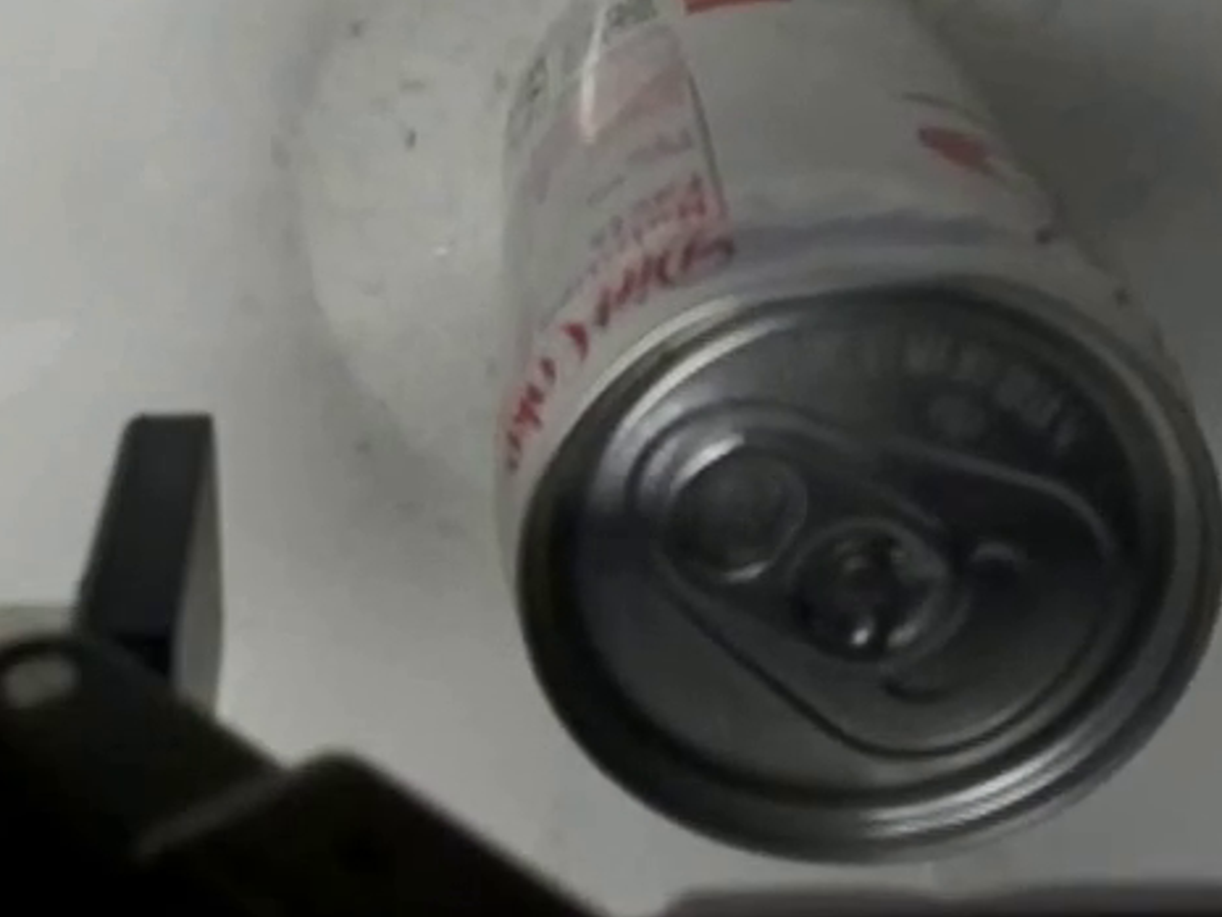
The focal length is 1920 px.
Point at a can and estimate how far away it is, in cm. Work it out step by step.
Location: (850, 453)
Edges: (500, 477), (1145, 319)
Size in pixels = sqrt((1145 - 500)^2 + (477 - 319)^2) = 664 px
True size ≈ 5.4 cm
Depth = focal length * true size / size in pixels = 1920 * 5.4 / 664 = 15.6 cm
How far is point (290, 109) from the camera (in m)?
0.25
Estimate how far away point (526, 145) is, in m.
0.22
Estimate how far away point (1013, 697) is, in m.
0.17
